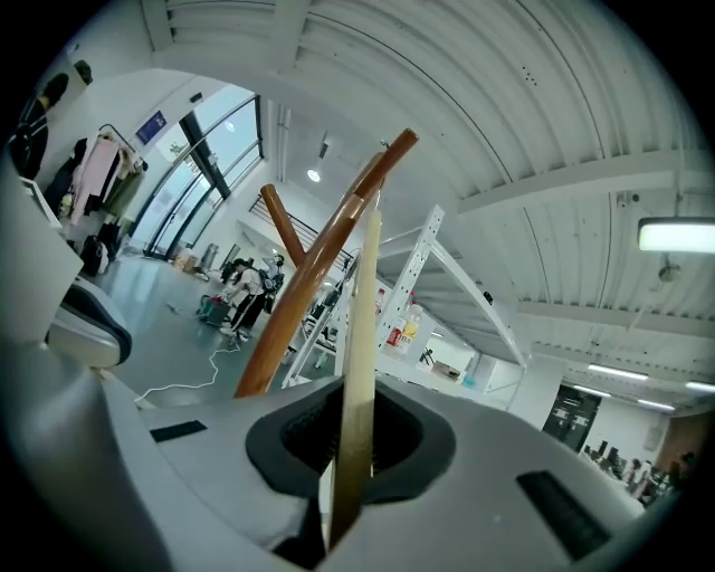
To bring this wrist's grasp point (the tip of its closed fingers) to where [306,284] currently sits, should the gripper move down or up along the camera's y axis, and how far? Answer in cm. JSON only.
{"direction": "up", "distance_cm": 5.8}

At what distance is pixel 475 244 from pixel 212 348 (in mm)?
3451

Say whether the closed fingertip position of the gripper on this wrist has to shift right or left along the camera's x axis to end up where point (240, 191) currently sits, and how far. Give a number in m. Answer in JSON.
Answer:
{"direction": "left", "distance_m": 3.741}

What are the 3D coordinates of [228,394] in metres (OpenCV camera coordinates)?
(-1.229, 1.003, 1.198)

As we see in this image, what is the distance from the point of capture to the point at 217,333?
2.054 m

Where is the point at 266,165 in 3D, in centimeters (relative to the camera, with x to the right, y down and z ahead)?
(-317.6, -427.2, 462.0)

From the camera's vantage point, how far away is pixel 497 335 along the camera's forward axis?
967 mm

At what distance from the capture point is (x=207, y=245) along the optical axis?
13.181ft

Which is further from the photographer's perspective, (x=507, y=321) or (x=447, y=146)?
(x=507, y=321)

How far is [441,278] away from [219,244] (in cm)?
640.2

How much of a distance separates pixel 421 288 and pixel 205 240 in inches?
232.30

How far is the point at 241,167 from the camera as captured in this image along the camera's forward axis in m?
3.756

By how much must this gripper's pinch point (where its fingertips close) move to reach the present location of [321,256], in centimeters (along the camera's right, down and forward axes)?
(-3.3, -8.8, 7.1)

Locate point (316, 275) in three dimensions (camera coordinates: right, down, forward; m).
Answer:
(-0.044, -0.015, 0.176)

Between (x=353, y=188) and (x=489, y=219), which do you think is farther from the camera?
(x=489, y=219)

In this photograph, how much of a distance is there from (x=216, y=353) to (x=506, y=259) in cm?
367.3

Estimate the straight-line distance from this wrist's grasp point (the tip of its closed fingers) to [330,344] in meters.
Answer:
2.292

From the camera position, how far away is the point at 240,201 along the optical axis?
451.2 cm

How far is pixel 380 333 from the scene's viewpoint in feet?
1.539

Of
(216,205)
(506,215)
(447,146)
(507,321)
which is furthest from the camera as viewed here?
(216,205)

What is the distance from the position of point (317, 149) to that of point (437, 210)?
470.2 cm

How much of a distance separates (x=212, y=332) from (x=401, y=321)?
277.2cm

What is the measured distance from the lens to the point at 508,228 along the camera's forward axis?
1.236m

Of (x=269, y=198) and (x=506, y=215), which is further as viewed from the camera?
(x=506, y=215)

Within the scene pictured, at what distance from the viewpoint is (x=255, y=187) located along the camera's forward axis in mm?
4753

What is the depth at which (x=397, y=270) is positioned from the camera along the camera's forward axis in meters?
0.944

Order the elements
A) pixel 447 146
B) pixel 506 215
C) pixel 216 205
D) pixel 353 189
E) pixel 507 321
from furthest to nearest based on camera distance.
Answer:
pixel 216 205 → pixel 507 321 → pixel 506 215 → pixel 447 146 → pixel 353 189
